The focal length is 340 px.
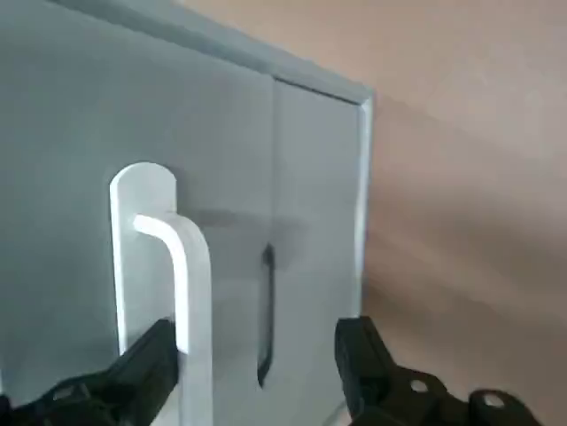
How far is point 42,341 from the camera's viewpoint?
12.6 centimetres

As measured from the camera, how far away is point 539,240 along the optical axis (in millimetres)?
272

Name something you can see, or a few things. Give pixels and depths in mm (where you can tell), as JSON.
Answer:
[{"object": "white bar handle", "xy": [181, 267]}, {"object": "gray drawer", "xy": [80, 134], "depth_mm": 129}]

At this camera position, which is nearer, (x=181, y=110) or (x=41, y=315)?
(x=41, y=315)

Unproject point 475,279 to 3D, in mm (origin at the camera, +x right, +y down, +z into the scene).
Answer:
(168, 55, 302)

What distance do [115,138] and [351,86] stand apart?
0.706ft

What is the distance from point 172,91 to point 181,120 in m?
0.013

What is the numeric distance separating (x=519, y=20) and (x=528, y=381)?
29.2 centimetres

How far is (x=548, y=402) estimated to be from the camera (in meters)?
0.281

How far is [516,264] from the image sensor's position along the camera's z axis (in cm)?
28.2

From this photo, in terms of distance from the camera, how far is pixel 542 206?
10.53 inches

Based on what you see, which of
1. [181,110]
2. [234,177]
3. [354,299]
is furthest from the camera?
[354,299]

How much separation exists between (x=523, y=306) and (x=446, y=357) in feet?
0.276

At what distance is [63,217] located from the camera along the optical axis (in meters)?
0.127

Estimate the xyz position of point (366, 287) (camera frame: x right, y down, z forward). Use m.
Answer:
(0.085, 0.075, 0.363)

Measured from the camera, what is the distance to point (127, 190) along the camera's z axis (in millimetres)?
140

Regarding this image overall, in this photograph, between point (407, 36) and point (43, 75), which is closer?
point (43, 75)

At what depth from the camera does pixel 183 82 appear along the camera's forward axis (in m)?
0.162
